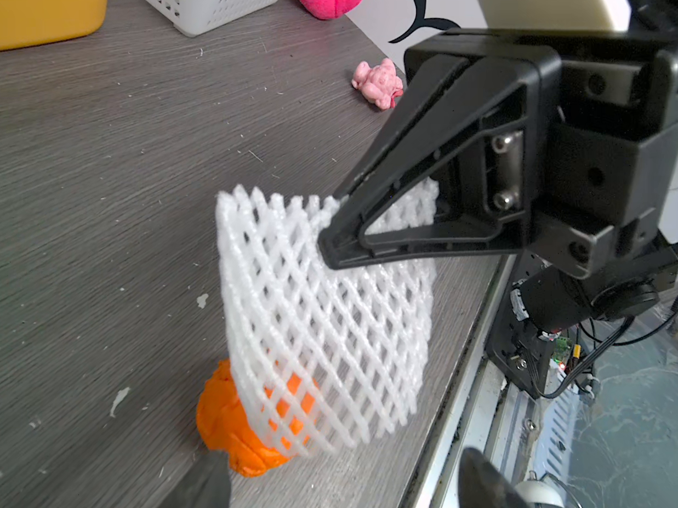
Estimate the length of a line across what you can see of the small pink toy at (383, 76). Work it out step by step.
True size ≈ 6.0 cm
Endpoints: (365, 97), (394, 65)
Size in pixels = √((394 - 365)² + (97 - 65)²) = 43 px
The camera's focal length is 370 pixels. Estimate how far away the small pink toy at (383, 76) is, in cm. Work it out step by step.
Depth = focal length · true size / size in pixels = 370 · 6.0 / 43 = 51.6 cm
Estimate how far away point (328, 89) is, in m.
0.480
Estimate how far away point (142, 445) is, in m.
0.201
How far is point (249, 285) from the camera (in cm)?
11.4
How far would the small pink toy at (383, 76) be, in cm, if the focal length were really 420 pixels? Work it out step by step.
Depth = focal length · true size / size in pixels = 420 · 6.0 / 43 = 58.6 cm
